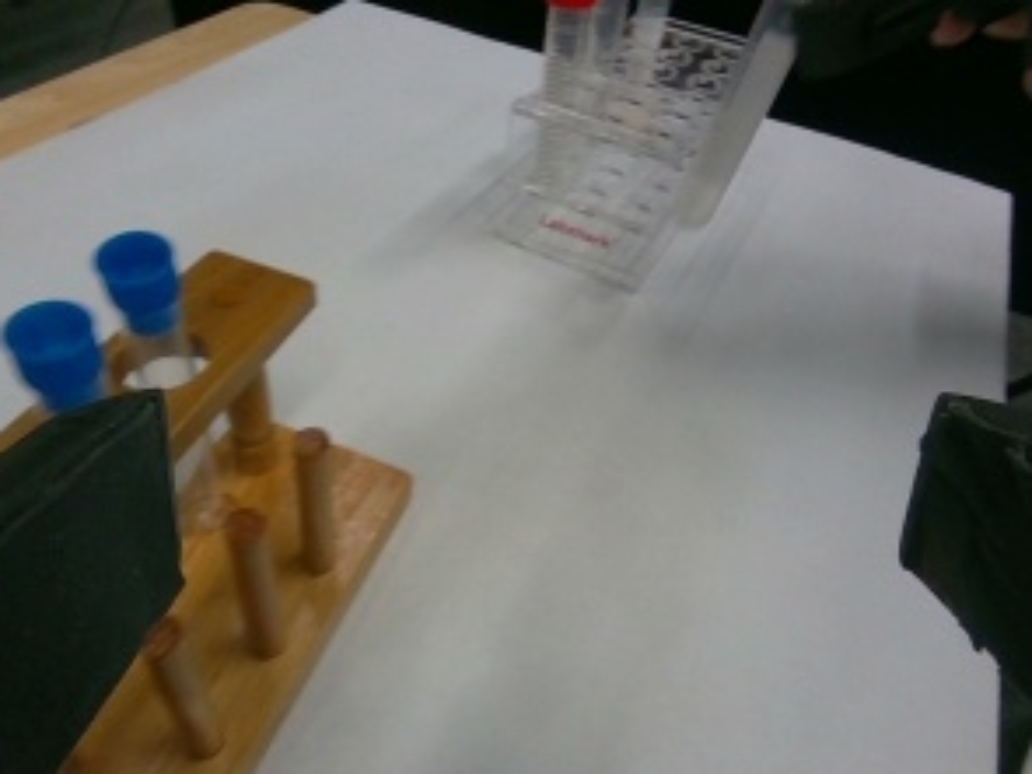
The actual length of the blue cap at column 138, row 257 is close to 2 centimetres.
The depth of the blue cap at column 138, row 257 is 16 centimetres.
